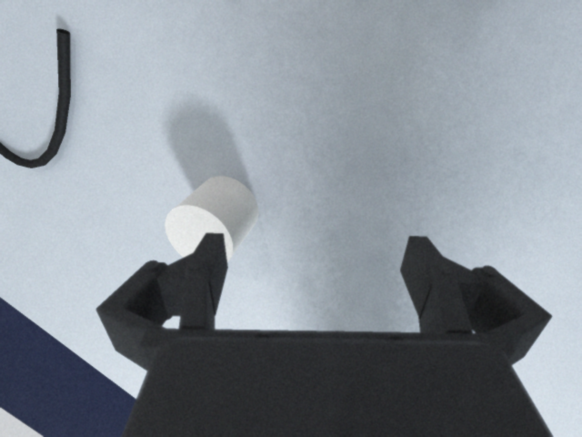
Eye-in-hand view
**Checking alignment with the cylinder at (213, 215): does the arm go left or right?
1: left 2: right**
1

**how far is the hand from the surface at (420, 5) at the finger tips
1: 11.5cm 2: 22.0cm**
1

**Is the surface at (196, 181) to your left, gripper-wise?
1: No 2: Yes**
2

